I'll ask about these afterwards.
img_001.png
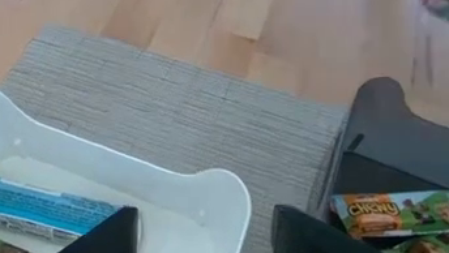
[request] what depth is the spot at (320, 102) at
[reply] 385 mm
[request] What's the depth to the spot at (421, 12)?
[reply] 468 mm
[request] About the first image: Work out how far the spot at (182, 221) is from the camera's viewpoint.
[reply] 298 mm
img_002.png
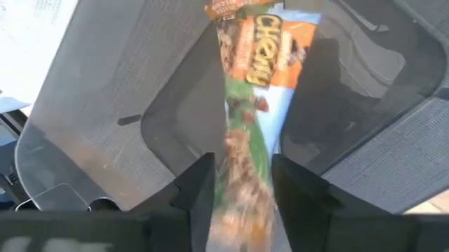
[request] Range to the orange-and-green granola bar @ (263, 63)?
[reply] 74 mm
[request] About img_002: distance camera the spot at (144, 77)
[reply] 168 mm
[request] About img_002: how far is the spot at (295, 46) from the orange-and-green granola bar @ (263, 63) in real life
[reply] 12 mm
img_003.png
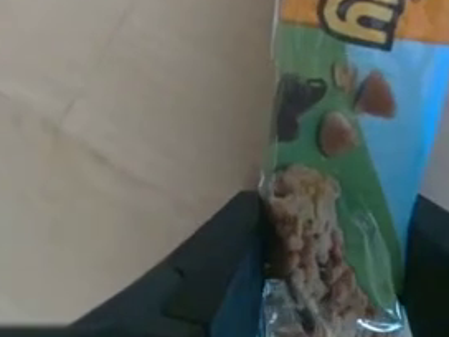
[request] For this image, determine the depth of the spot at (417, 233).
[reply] 85 mm
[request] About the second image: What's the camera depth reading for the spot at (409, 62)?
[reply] 111 mm
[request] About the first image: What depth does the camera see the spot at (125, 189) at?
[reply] 296 mm
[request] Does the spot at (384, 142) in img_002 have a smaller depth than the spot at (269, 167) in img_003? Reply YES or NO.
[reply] NO
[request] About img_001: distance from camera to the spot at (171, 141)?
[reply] 341 mm
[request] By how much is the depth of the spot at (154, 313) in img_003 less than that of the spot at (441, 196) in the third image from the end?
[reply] 253 mm
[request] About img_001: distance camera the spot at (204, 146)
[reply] 343 mm
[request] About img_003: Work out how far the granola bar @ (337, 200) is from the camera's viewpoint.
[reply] 82 mm
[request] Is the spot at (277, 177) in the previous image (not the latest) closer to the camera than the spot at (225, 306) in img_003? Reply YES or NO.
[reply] NO
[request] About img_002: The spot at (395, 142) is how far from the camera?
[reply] 122 mm
